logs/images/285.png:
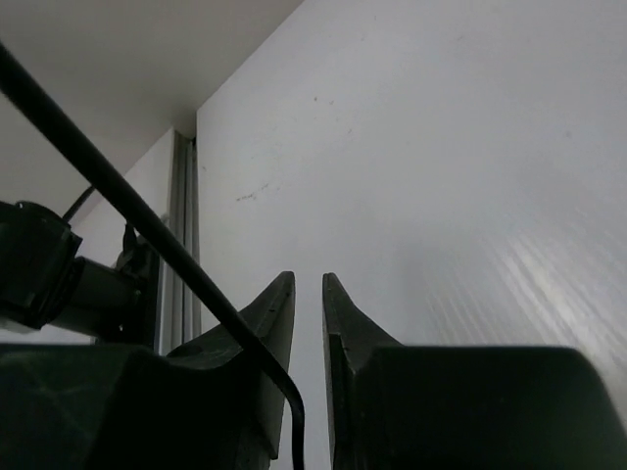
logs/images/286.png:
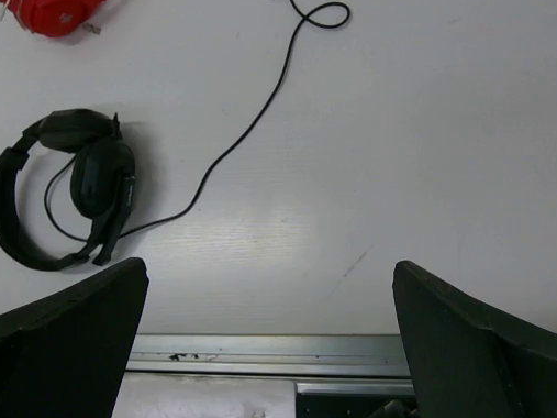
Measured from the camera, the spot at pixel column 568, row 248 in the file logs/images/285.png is 0.157 meters away.
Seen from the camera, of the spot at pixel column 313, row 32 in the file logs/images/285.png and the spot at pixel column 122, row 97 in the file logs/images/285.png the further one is the spot at pixel column 122, row 97 in the file logs/images/285.png.
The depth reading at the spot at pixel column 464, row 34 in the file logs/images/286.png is 0.447 meters.
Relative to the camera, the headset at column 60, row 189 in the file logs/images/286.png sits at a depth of 0.537 meters.
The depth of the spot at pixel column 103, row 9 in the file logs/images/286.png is 0.561 meters.
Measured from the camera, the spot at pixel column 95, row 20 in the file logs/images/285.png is 0.436 meters away.
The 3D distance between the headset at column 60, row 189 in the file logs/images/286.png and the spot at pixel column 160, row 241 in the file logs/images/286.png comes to 0.155 meters.
